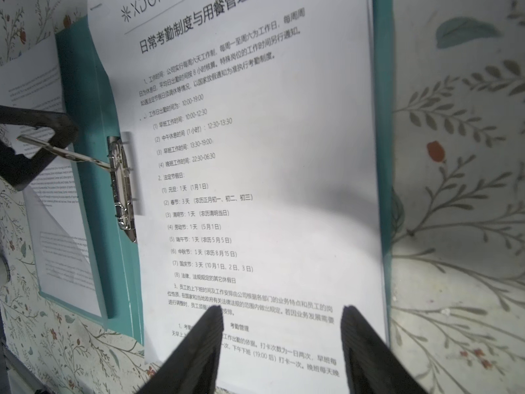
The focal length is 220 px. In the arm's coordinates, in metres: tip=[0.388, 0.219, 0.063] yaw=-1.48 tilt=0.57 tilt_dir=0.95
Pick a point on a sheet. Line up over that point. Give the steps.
Sheet: at (240, 82)
Going straight down, the gripper lands at: (315, 270)
Error right in the picture ≈ -0.049 m
Error up in the picture ≈ 0.110 m
Picture right, in the arm's axes = (cos(yaw), sin(yaw)) = (cos(-1.48), sin(-1.48)) = (0.091, -0.996)
Picture up, in the arm's axes = (-sin(yaw), cos(yaw)) = (0.996, 0.091)
Move = error right × picture right + error up × picture up = -0.049 × (0.091, -0.996) + 0.110 × (0.996, 0.091) = (0.105, 0.059) m
Target = tip + move = (0.388, 0.219) + (0.105, 0.059) = (0.493, 0.278) m
Length of the move = √(0.105² + 0.059²) = 0.120 m
Lined up before moving (within 0.02 m)? 0.120 ≥ 0.02, so no
